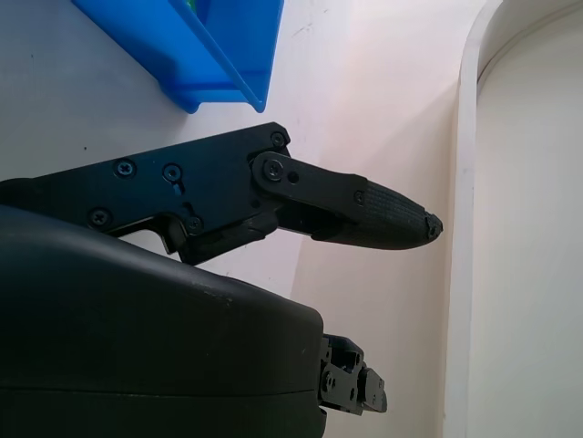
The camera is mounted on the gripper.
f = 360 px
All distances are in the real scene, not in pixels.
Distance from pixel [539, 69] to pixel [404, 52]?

297 mm

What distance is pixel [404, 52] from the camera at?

880 mm

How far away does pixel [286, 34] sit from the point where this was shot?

491 mm

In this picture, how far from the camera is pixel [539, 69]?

730 mm

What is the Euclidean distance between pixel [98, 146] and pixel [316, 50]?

471 mm

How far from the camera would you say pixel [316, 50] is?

601 mm

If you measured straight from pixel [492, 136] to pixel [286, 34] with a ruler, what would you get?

488 mm

